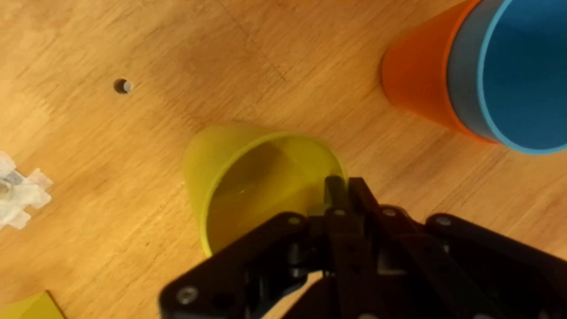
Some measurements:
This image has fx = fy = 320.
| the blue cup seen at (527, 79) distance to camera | 7 in |
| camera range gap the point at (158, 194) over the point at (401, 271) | 5 in |
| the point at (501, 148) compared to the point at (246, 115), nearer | The point at (246, 115) |
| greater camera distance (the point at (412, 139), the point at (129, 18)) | The point at (412, 139) |
